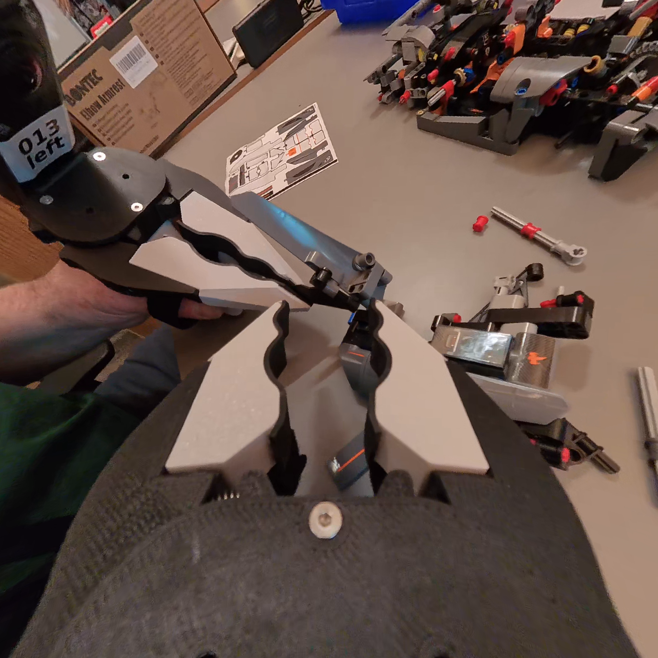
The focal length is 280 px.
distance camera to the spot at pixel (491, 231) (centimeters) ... 18
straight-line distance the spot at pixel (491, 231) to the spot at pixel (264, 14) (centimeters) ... 61
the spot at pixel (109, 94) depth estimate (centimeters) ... 46
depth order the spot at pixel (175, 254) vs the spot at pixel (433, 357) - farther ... spot at pixel (175, 254)
